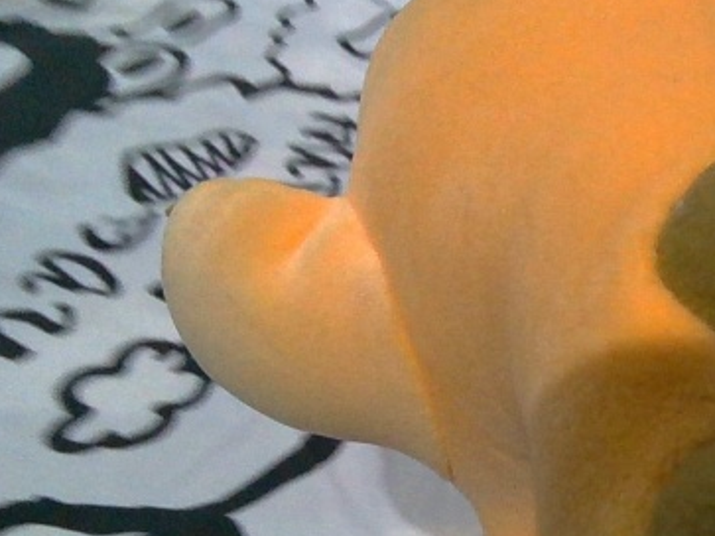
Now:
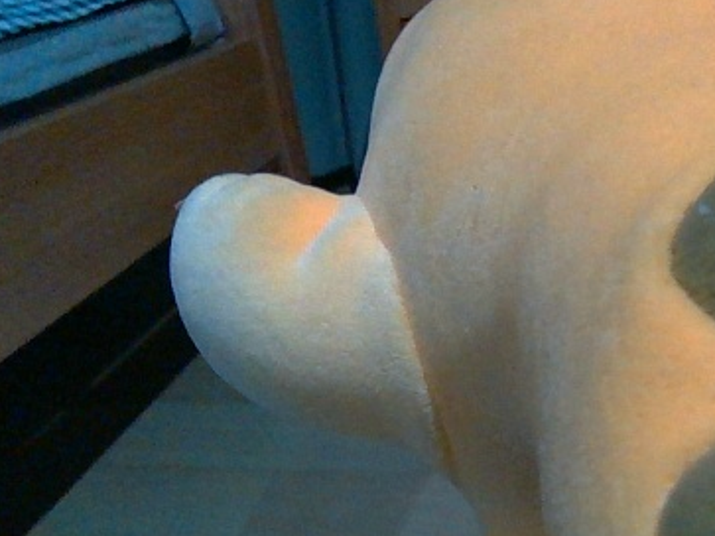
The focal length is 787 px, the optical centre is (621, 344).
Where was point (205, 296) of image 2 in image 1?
moved
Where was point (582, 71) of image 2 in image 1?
moved
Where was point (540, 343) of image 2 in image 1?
moved
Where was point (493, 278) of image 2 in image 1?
moved
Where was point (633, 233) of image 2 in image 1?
moved
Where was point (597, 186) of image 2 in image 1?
moved
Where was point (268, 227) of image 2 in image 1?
moved
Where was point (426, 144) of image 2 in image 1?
moved
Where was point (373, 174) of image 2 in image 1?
moved
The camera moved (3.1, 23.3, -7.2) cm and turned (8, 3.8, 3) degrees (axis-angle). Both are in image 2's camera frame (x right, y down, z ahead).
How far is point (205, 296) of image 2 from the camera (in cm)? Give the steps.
Same point in image 1: it moved, so can't triangulate
Depth ≈ 11.9 cm
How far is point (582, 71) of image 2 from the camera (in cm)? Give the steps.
Same point in image 1: it moved, so can't triangulate
Depth ≈ 9.4 cm
